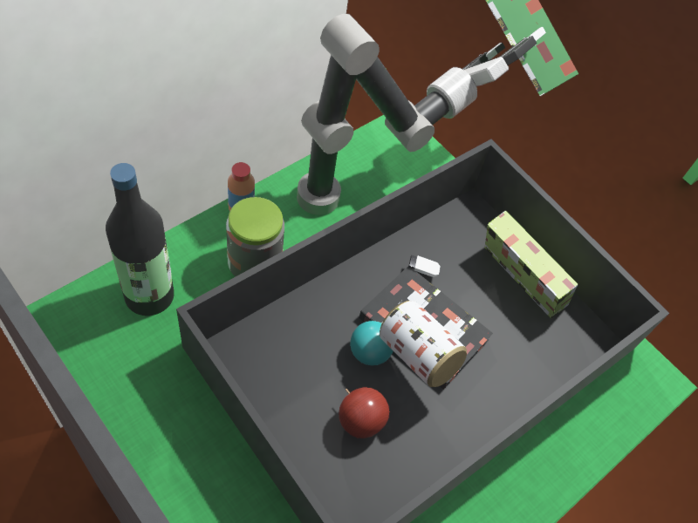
Going straight from the jar at (253, 234) to the box at (529, 264) covers 0.429 meters.
Along the optical axis, pixel (595, 234) is offset behind the bottle at (240, 184) by 1.276 meters.
The range from the camera to the jar at (253, 234) is 1.111 meters.
